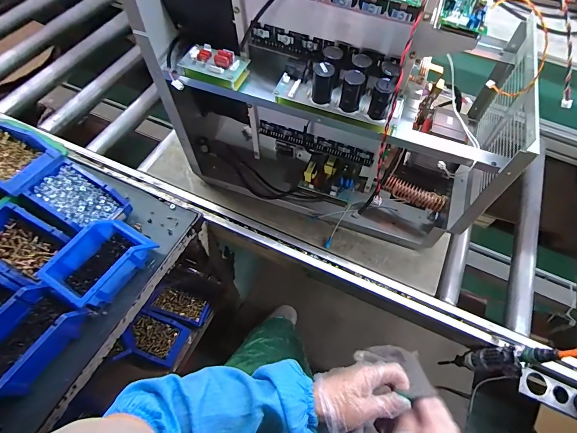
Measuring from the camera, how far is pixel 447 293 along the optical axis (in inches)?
26.15

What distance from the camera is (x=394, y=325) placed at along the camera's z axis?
1.20 metres

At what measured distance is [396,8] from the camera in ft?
1.38

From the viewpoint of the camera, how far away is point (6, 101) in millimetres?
928

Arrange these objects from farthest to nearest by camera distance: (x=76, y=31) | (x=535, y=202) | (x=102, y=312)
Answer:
(x=76, y=31) → (x=535, y=202) → (x=102, y=312)

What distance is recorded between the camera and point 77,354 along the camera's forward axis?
1.914ft

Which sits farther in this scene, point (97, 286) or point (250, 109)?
point (250, 109)

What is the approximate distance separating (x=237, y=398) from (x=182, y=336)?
0.60 metres

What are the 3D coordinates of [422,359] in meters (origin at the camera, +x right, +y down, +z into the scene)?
(0.480, 0.507, 1.145)

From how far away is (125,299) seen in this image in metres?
0.63

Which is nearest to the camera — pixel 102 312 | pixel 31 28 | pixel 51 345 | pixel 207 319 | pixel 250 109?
pixel 51 345

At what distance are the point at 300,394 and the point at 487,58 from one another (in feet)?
2.21

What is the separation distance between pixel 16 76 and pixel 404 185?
1191mm

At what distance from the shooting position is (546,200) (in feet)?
4.30

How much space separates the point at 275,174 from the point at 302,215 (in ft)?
0.40

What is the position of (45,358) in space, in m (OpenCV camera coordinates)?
(-0.372, 0.219, 0.551)

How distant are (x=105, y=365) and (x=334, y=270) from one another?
0.60 m

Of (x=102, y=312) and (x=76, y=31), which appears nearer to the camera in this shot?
(x=102, y=312)

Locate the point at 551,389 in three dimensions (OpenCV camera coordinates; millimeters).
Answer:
(484, 317, 572)

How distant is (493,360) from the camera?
0.58 metres

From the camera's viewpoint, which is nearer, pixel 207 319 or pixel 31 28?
pixel 207 319

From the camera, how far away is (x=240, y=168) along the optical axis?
0.78m

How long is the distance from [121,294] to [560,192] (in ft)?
5.15
